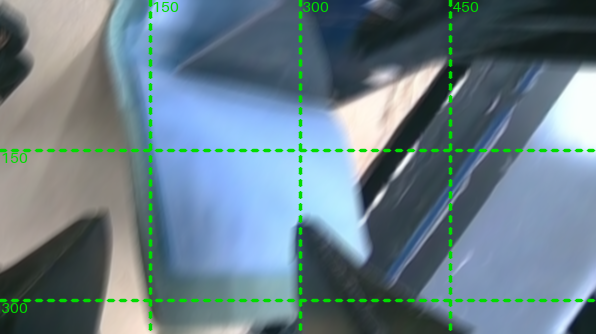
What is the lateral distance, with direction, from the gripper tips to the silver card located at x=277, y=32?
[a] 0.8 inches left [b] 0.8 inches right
[b] 0.8 inches right
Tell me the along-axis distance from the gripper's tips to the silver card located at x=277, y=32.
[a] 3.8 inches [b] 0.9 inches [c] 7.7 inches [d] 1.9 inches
[d] 1.9 inches
